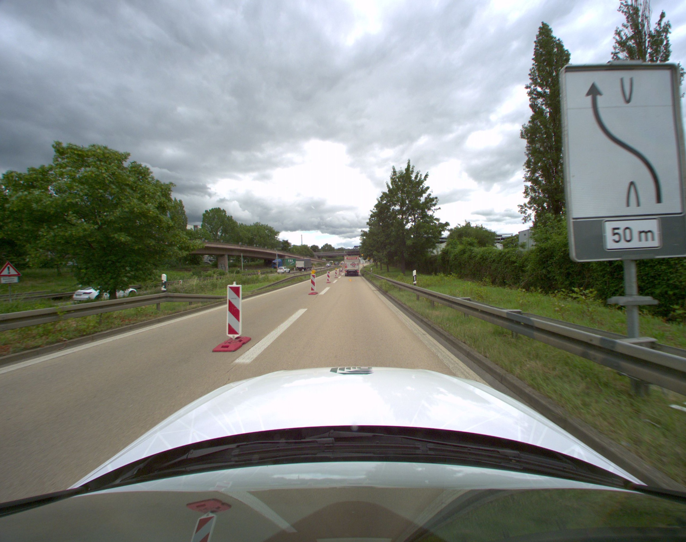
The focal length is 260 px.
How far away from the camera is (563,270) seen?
10817 mm

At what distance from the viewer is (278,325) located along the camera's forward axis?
7.22 metres

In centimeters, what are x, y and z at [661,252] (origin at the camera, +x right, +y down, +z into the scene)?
(865, -47, 707)

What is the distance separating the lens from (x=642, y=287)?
773 cm

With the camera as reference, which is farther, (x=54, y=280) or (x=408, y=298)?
(x=54, y=280)

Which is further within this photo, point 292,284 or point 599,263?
point 292,284

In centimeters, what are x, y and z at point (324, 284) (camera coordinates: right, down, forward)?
(-233, 146, 2585)

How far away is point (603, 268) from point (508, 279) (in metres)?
6.40

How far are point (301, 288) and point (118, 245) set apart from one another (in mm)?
11403

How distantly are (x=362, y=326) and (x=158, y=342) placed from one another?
4.77 m

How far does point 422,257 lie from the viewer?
118ft

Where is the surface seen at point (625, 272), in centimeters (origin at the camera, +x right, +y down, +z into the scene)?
(894, 11, 826)

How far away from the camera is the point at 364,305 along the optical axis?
1114 cm

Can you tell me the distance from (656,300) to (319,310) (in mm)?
10318

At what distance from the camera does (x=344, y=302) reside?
12.0 meters

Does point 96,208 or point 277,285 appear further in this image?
point 277,285

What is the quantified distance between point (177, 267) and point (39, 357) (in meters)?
74.5

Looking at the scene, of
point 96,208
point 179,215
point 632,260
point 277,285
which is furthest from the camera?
point 277,285

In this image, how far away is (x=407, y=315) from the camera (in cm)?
850

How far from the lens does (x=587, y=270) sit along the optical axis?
31.9 feet

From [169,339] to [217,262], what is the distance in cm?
7477

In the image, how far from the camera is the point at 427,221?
29.9m

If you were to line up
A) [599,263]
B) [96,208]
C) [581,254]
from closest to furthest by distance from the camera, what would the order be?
[599,263]
[581,254]
[96,208]
